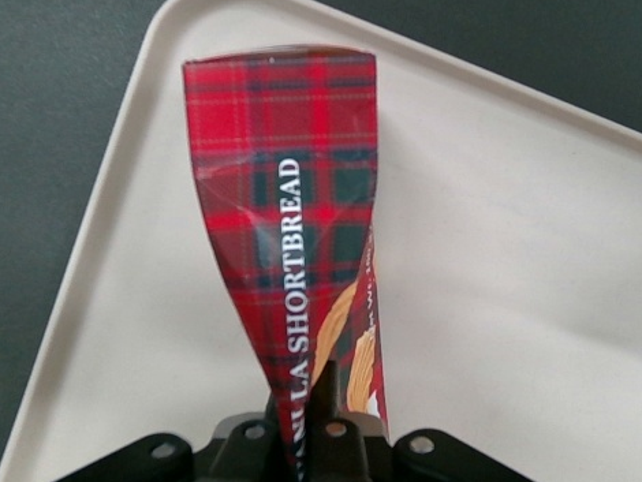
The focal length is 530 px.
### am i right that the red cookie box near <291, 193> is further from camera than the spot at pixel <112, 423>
No

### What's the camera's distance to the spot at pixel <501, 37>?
0.22 metres

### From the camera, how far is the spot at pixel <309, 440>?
0.12 metres

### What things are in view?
A red tartan shortbread package, a pale tray, a dark surface and a black gripper are in view.

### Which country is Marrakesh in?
Marrakesh is in Morocco.

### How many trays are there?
There is one tray.

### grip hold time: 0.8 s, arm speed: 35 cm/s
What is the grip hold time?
0.8 s

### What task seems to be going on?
The gripper seems to be picking up or placing a package over the tray.

